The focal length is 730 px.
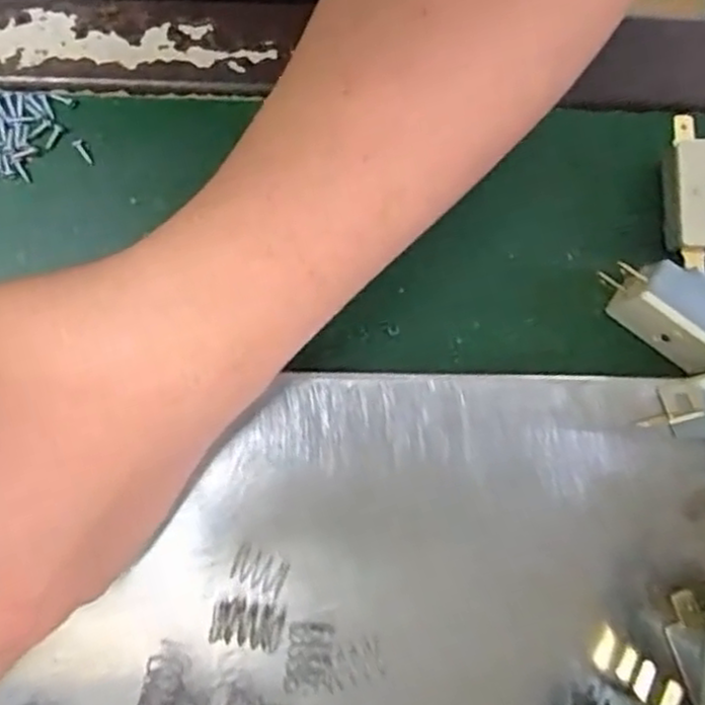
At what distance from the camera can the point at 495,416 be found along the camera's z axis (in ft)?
0.780

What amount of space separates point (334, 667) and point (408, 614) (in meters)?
0.027

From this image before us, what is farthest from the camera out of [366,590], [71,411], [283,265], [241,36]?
[241,36]

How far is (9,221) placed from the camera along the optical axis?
0.253m

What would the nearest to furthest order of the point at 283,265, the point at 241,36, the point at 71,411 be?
the point at 71,411, the point at 283,265, the point at 241,36

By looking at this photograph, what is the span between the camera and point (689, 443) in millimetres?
241

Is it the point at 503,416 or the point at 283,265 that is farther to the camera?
the point at 503,416

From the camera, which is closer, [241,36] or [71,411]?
[71,411]

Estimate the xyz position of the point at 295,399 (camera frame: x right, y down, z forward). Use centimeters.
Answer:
(-1.9, 1.4, 23.4)

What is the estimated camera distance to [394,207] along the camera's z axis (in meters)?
0.202

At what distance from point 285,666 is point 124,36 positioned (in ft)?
0.726

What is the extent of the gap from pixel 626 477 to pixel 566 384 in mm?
34

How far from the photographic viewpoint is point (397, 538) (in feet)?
0.770

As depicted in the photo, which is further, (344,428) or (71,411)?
(344,428)

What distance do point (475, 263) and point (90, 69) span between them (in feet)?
0.524

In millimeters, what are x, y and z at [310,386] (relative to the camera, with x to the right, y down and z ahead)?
(-14, 10, 234)

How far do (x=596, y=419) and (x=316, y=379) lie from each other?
3.54 inches

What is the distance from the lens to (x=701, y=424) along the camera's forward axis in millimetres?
230

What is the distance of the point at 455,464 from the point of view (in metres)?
0.236

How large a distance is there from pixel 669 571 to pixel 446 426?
0.278 feet

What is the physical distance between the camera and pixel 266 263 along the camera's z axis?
0.182 metres

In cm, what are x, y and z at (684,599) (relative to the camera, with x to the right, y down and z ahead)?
(9.6, 7.0, 22.9)

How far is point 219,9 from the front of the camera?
0.259 metres
